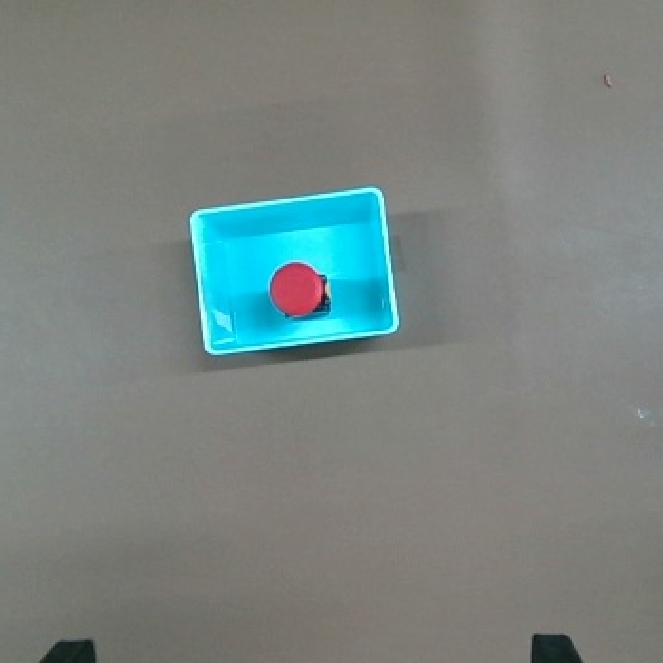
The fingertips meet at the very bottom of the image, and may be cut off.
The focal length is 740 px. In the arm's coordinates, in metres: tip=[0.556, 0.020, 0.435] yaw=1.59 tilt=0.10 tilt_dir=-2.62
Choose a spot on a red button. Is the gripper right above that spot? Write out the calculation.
Red button: at (297, 289)
Where the gripper would land: (380, 451)
Error right in the picture: about -0.055 m
Error up in the picture: about 0.125 m
Picture right, in the arm's axes = (cos(yaw), sin(yaw)) = (cos(1.59), sin(1.59)) = (-0.019, 1.000)
Picture up, in the arm's axes = (-sin(yaw), cos(yaw)) = (-1.000, -0.019)
Move = error right * picture right + error up * picture up = -0.055 * (-0.019, 1.000) + 0.125 * (-1.000, -0.019) = (-0.124, -0.057) m
New position = tip + move = (0.556, 0.020) + (-0.124, -0.057) = (0.432, -0.037) m
Length of the move = sqrt((-0.124)^2 + (-0.057)^2) = 0.136 m
Lined up (within 0.02 m)? 0.136 >= 0.02, so no
